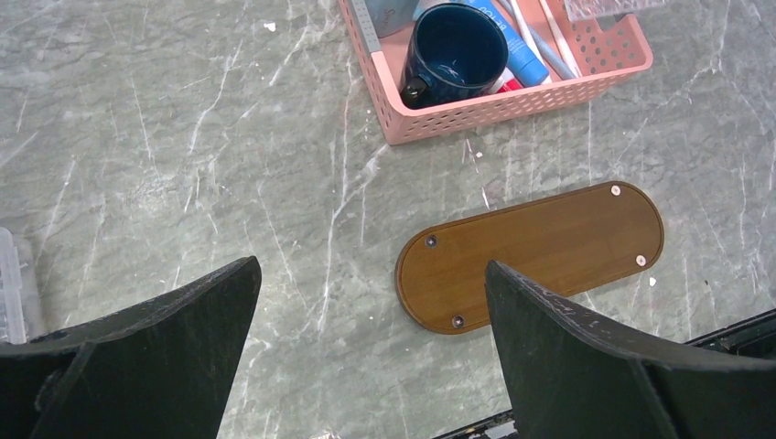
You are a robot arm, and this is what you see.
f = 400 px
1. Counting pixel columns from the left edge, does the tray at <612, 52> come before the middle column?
no
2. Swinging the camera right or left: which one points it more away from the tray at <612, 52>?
left
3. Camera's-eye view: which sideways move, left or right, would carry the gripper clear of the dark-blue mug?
left
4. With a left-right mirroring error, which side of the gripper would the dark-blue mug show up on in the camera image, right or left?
left
